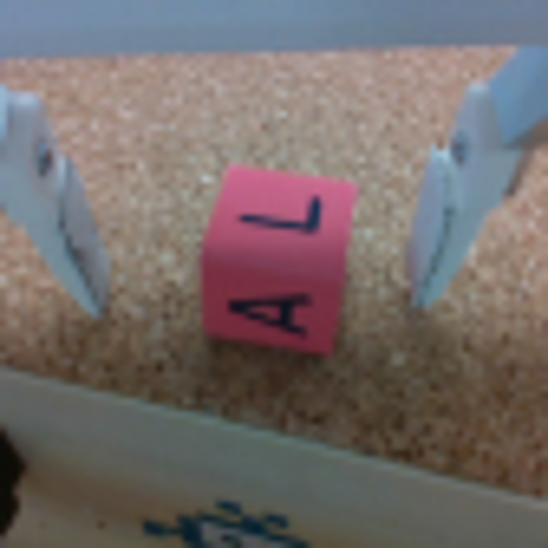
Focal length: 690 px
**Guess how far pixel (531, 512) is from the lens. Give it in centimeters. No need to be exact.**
17cm

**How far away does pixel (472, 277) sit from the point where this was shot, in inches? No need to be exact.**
8in

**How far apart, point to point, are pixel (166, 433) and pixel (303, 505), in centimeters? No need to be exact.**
5cm

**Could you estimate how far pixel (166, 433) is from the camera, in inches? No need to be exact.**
7in

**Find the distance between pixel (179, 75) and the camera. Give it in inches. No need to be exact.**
10in

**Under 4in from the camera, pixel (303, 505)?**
nope

